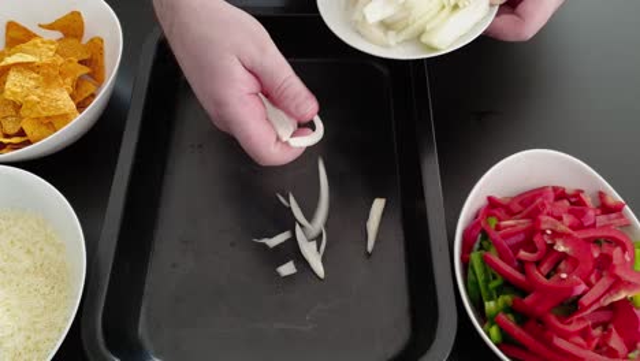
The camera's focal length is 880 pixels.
the sliced white onion at [320, 203] range from camera (millimeters): 745
closer one (pixel [226, 164], the red bell pepper strip at [609, 237]): red bell pepper strip at [609, 237]
the tortilla chip at [47, 103] observed depth (millimeters): 739
straight-line distance the tortilla chip at [47, 103] to the sliced white onion at [320, 203] (millimeters): 245
